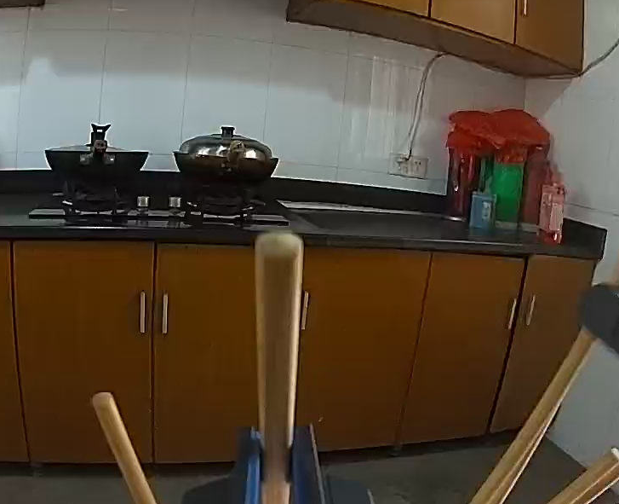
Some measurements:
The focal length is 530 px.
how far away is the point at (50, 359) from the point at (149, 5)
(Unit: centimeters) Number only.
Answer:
125.2
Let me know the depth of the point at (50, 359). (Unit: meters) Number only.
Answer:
1.246
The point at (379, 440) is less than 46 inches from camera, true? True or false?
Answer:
false
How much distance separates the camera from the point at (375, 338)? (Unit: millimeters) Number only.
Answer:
1539
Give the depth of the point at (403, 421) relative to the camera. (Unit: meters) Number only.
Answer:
1.644
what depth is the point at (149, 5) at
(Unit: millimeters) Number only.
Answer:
1669
